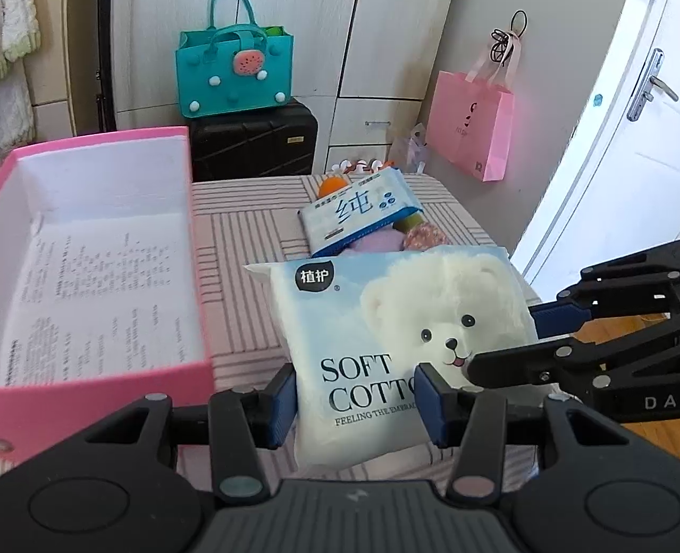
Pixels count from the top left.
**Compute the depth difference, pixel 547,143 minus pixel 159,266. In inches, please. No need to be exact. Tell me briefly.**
Behind pixel 159,266, at a greater camera distance, sits pixel 547,143, by 19 inches.

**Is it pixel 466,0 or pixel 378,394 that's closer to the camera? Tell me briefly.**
Pixel 466,0 and pixel 378,394 differ in depth, and the closer of them is pixel 378,394.

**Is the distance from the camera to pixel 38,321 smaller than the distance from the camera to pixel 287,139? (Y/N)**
Y

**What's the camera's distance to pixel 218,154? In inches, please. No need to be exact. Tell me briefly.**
Pixel 218,154 has a depth from the camera of 37 inches.

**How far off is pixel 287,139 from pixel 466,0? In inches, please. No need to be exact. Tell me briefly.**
Pixel 466,0 and pixel 287,139 sit about 30 inches from each other.

